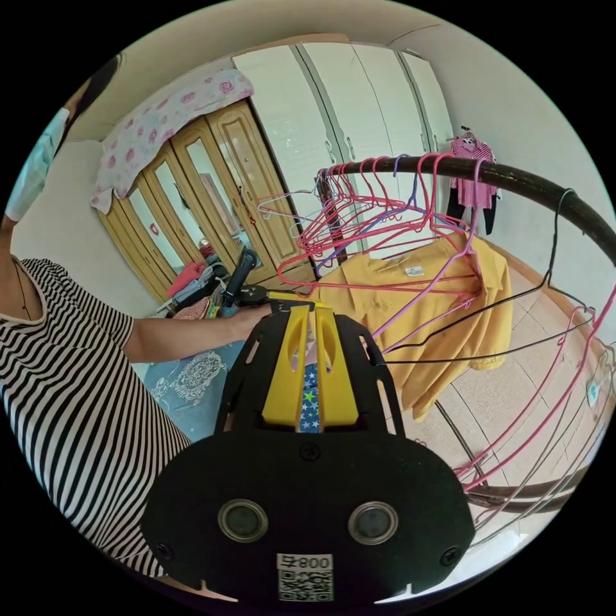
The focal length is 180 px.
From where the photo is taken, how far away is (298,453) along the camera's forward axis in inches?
1.75

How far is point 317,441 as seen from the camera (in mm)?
48

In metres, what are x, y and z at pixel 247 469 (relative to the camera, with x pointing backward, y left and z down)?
(-0.039, 0.019, 0.046)

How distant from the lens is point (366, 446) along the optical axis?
0.150 feet

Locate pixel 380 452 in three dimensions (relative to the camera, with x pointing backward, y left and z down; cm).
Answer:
(-4.4, -2.2, 4.4)

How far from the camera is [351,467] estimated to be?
4.1cm

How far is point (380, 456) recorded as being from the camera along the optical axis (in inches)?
1.68

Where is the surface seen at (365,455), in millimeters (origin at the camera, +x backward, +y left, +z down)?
(-43, -17, 44)

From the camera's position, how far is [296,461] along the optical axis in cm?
4.3

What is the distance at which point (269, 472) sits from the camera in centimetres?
3.9

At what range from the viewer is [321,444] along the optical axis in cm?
4.7

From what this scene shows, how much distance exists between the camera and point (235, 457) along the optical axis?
0.042 meters
